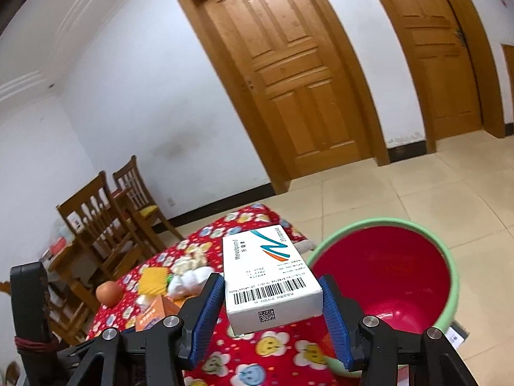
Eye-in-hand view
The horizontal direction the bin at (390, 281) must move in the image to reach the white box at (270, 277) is left.
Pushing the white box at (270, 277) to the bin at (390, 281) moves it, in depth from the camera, farther
